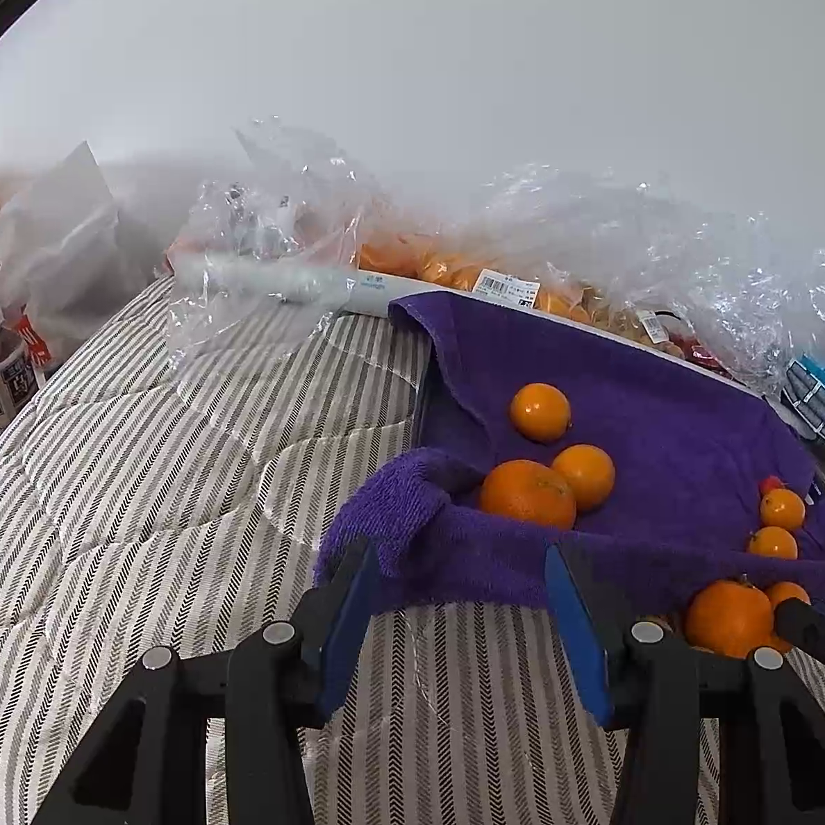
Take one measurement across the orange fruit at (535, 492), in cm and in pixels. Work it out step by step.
Actual size ≈ 3.9 cm
Opposite edges: (483, 481), (575, 501)
Size in pixels = √((575 − 483)² + (501 − 481)²) = 94 px
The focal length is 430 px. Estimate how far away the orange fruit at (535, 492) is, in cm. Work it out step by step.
Distance = focal length × actual size ÷ size in pixels = 430 × 3.9 ÷ 94 = 17.8 cm
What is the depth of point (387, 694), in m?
0.124
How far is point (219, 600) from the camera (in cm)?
12.9
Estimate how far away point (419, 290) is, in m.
0.307
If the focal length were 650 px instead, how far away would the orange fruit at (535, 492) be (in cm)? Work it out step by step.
Distance = focal length × actual size ÷ size in pixels = 650 × 3.9 ÷ 94 = 27.0 cm
